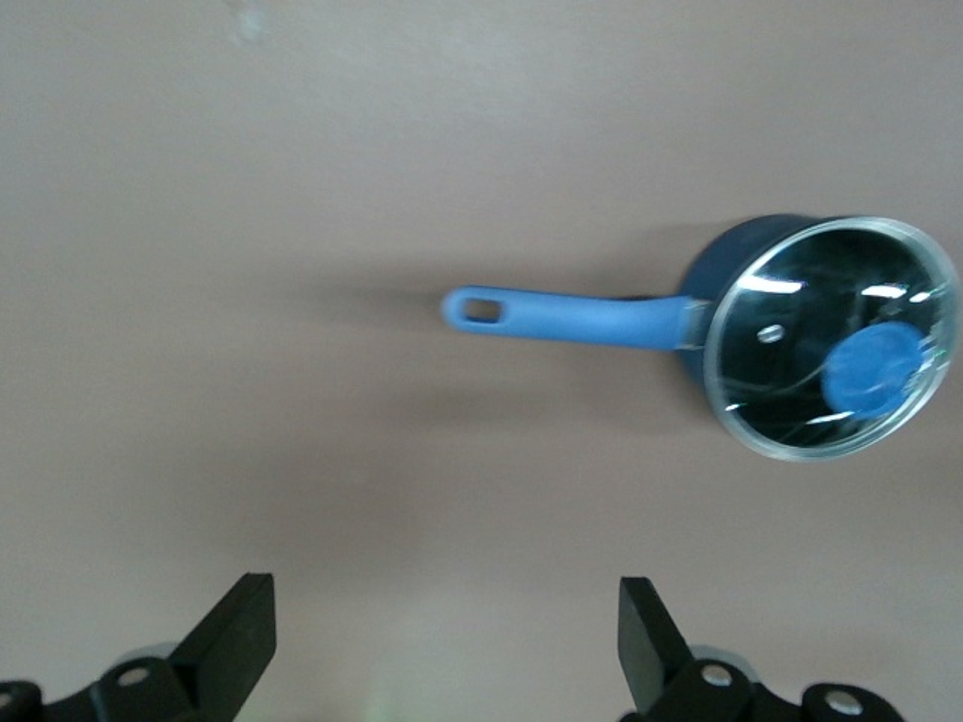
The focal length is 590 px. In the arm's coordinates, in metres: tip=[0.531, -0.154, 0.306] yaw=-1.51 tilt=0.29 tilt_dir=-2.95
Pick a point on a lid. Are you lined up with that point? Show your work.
Lid: at (874, 361)
Going straight down, the gripper lands at: (455, 301)
Gap right in the picture ≈ 0.249 m
Gap up in the picture ≈ -0.009 m
Picture right, in the arm's axes = (cos(yaw), sin(yaw)) = (cos(-1.51), sin(-1.51)) = (0.061, -0.998)
Picture up, in the arm's axes = (-sin(yaw), cos(yaw)) = (0.998, 0.061)
Move = gap right · picture right + gap up · picture up = 0.249 · (0.061, -0.998) + (-0.009) · (0.998, 0.061) = (0.006, -0.249) m
Target = tip + move = (0.531, -0.154) + (0.006, -0.249) = (0.537, -0.403) m
Length of the move = √(0.006² + (-0.249)²) = 0.249 m
Lined up (within 0.02 m)? 0.249 ≥ 0.02, so no
